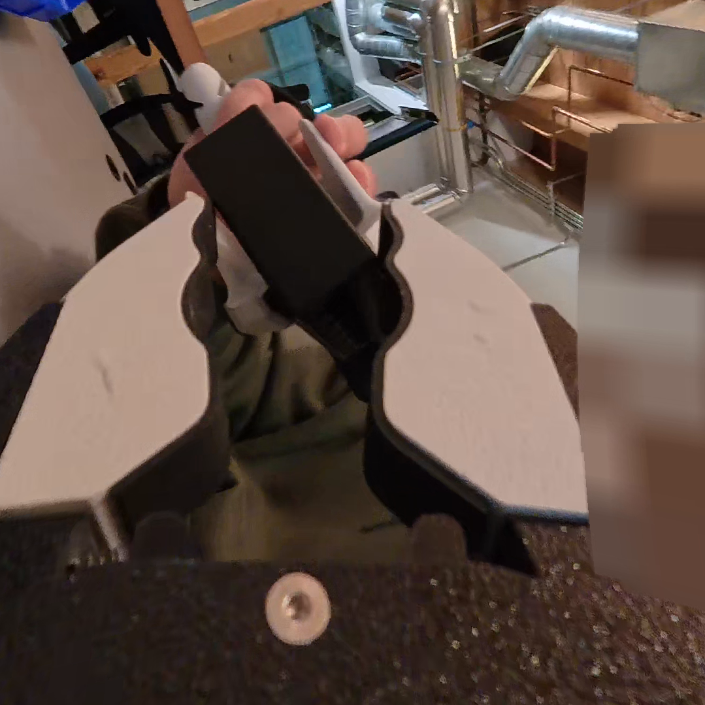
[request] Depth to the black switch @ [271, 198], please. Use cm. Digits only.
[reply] 13
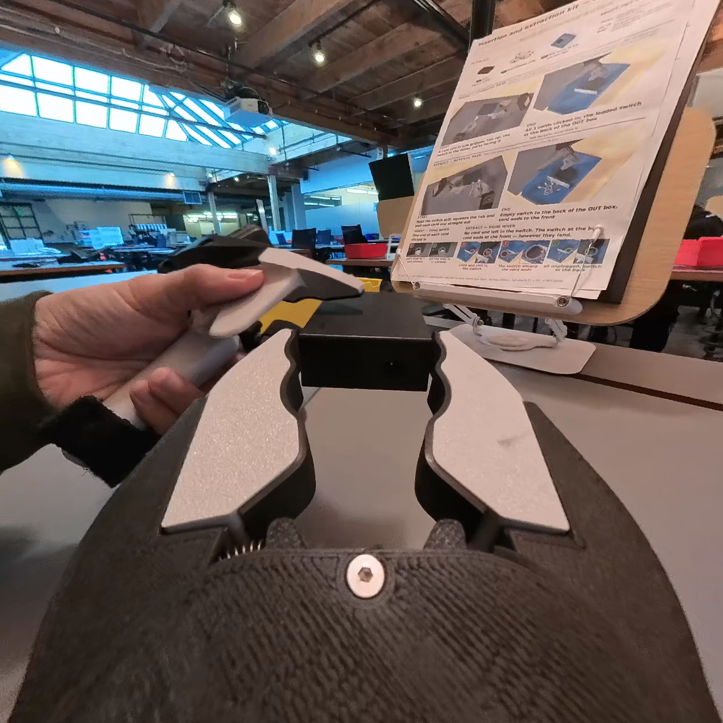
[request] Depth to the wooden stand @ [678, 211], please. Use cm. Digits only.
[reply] 30
